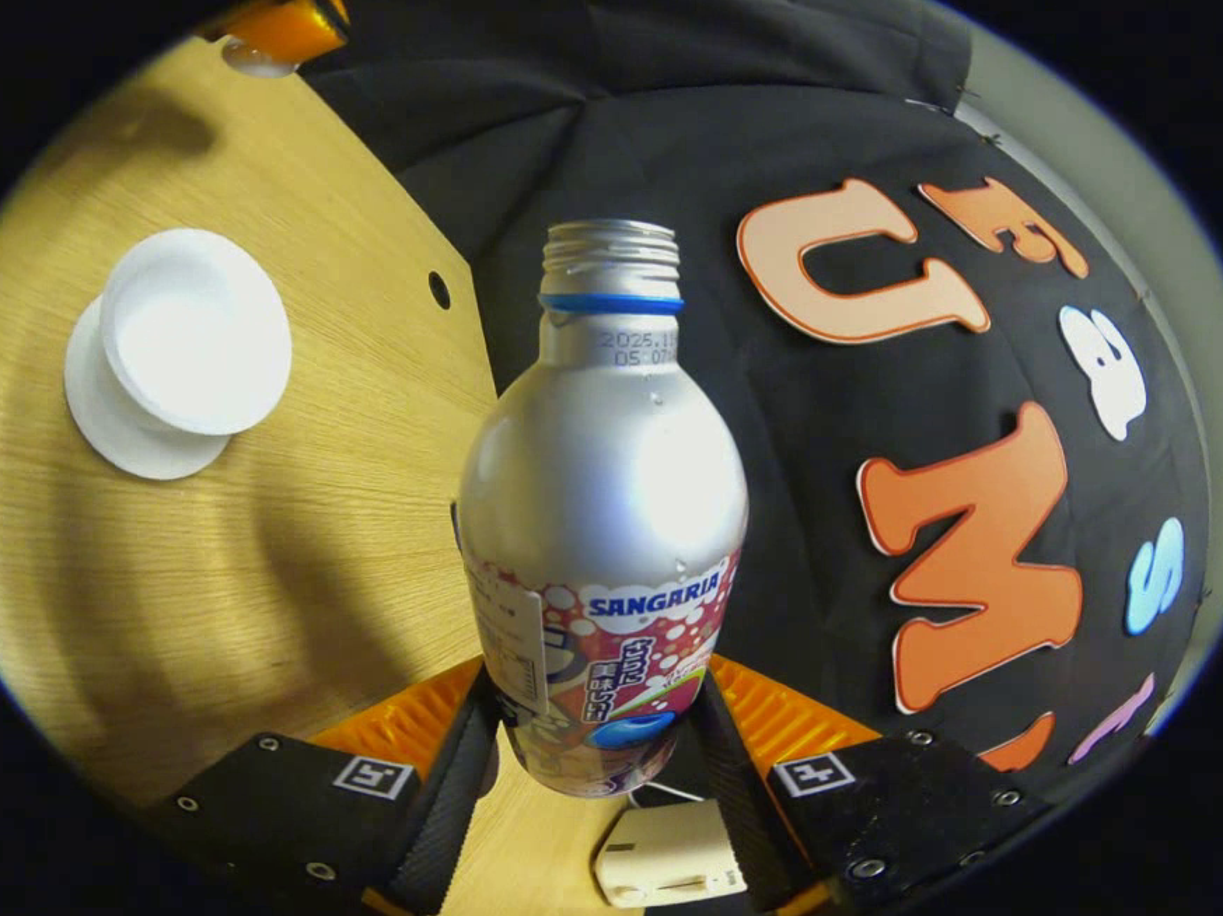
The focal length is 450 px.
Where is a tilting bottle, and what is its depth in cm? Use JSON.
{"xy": [603, 504], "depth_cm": 7.5}
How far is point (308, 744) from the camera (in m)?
0.065
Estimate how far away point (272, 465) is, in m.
0.219
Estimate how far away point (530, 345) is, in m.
0.568
